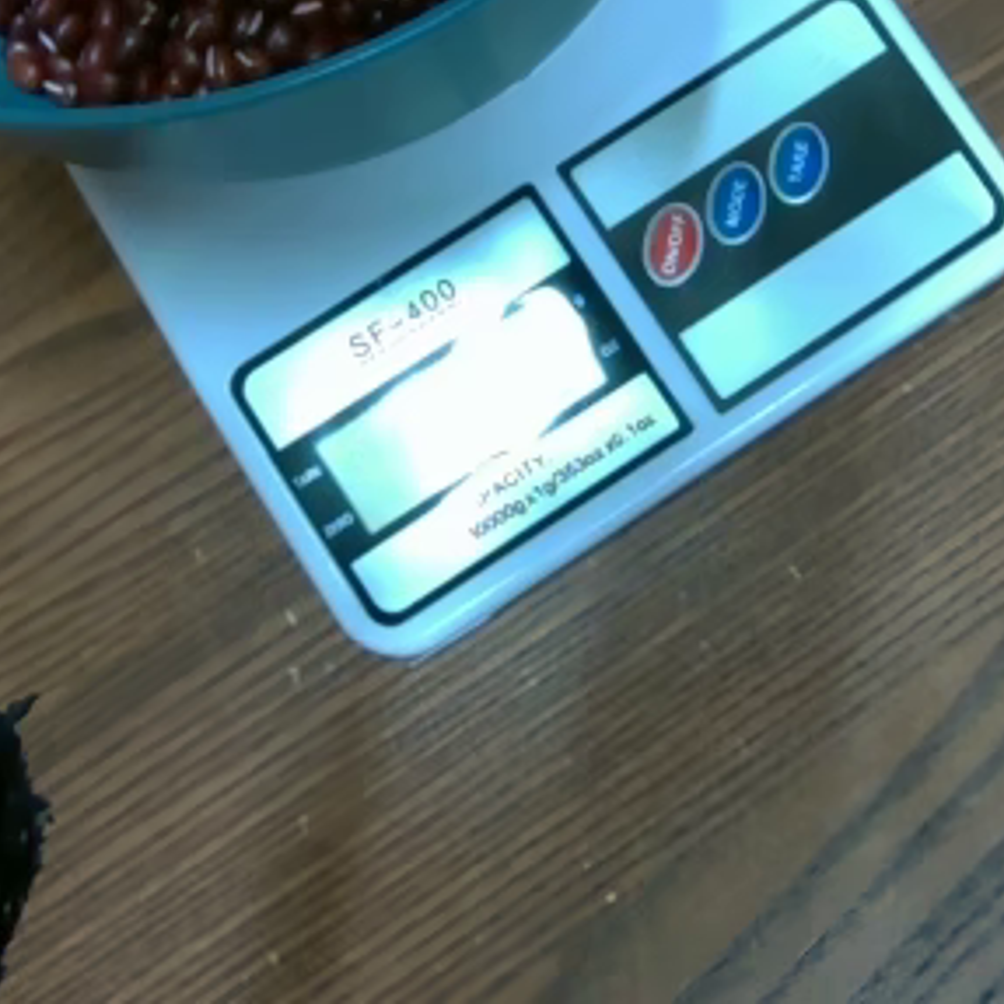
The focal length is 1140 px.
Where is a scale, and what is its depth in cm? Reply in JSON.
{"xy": [498, 323], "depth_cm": 21.2}
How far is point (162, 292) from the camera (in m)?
0.216
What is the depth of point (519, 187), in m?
0.215
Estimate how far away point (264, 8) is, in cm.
18.6
